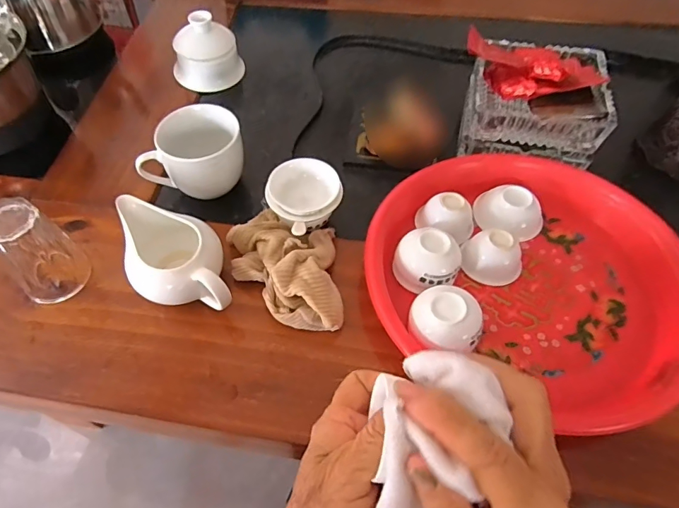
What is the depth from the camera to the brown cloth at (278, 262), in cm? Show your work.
Edges: (278, 216), (279, 322)
Real span across the line of sight ≈ 9.1 cm
Span in pixels = √((279 − 278)² + (322 − 216)²) = 106 px
Focal length ≈ 450 px
Distance = focal length × real span ÷ span in pixels = 450 × 9.1 ÷ 106 = 38.6 cm
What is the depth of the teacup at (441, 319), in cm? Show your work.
Edges: (408, 319), (483, 319)
Real span across the line of sight ≈ 5.8 cm
Span in pixels = 483 − 408 = 75 px
Distance = focal length × real span ÷ span in pixels = 450 × 5.8 ÷ 75 = 34.8 cm
